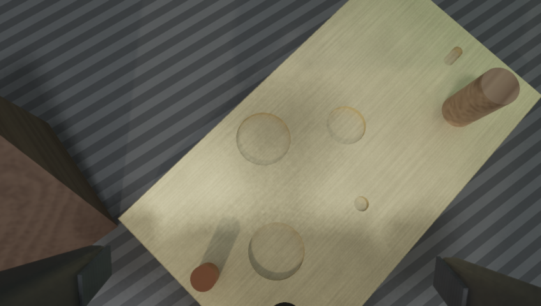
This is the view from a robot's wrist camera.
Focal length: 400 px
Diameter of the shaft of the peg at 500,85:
0.7 in
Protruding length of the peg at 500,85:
1.5 in
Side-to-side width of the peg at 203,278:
0.4 in
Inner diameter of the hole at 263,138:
1.1 in
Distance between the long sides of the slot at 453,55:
0.2 in
